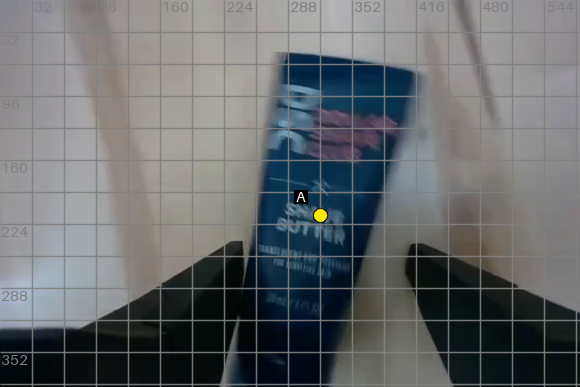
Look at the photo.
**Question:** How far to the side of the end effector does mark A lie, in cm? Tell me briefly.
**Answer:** Around 0.4 centimeters to the left.

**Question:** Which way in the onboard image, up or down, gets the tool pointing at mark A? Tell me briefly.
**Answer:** Move up in the image.

